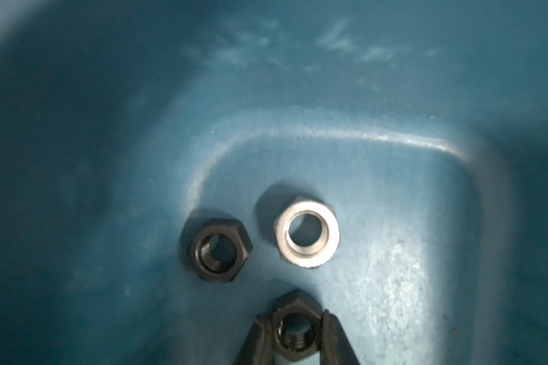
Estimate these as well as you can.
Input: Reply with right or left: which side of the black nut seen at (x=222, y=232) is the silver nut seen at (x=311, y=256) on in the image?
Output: right
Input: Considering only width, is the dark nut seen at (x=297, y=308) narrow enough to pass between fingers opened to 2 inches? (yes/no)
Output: Yes.
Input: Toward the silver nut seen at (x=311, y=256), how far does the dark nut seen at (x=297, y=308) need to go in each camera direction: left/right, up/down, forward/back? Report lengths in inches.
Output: right: 0.2; up: 0.8; back: 0.0
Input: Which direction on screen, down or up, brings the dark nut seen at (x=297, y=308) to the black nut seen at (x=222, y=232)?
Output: up
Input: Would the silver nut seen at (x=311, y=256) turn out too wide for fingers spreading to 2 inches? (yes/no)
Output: No.
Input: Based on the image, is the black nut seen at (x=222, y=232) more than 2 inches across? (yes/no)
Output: No.
